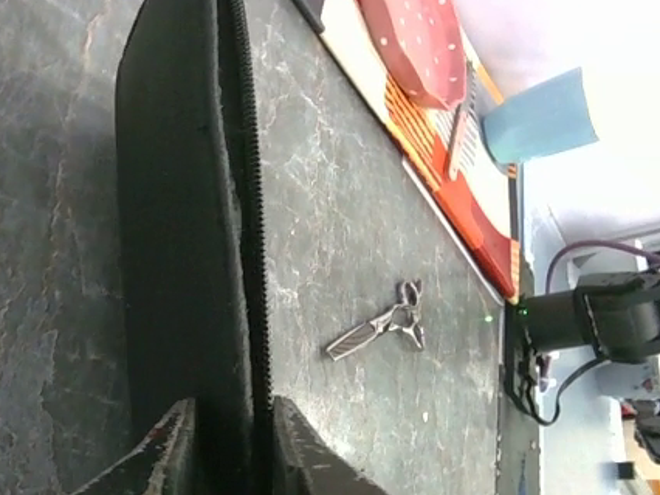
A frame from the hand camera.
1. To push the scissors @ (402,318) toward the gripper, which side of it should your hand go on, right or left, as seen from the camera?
Right
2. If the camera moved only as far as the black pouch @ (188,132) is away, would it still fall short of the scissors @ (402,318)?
Yes
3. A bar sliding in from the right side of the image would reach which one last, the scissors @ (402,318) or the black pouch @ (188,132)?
The black pouch
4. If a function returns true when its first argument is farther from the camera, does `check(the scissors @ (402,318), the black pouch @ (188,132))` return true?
Yes
